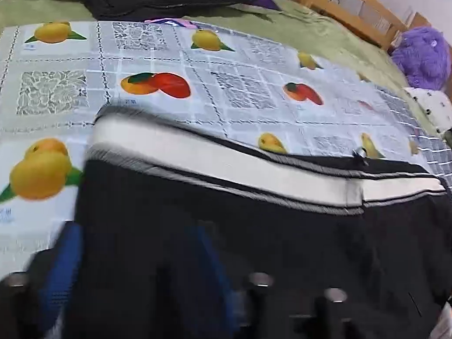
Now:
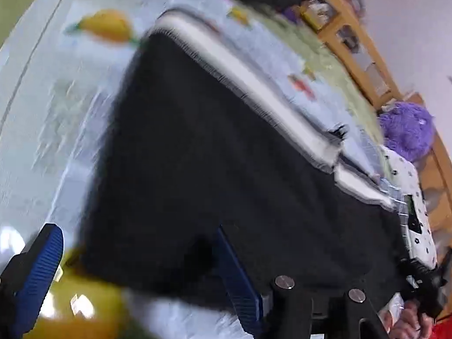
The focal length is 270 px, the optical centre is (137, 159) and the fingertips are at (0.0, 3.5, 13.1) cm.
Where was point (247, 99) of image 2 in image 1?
[224, 186]
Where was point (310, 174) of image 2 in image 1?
[333, 223]
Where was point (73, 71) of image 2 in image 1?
[14, 258]
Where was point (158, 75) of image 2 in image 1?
[106, 217]
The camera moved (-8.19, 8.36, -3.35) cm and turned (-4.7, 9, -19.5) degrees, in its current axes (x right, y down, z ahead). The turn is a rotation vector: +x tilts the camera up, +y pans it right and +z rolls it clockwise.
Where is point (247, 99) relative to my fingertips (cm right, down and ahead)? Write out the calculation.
Match in image 1: (224, 186)
Lens distortion: too large to triangulate
Depth: about 26.5 cm
Right of the camera: about 11.7 cm
Down from the camera: about -6.4 cm
Offset = (right, down, depth) - fingertips = (11.7, -6.4, 26.5) - (0.0, 3.5, 13.1) = (11.7, -9.9, 13.4) cm
Between the fingers? no
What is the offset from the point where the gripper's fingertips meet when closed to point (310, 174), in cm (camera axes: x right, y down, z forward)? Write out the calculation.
Match in image 1: (333, 223)
Lens distortion: too large to triangulate
Depth: about 27.1 cm
Right of the camera: about 20.3 cm
Down from the camera: about 1.8 cm
Offset = (right, down, depth) - fingertips = (20.3, 1.8, 27.1) - (0.0, 3.5, 13.1) = (20.3, -1.7, 14.0) cm
Between the fingers? no
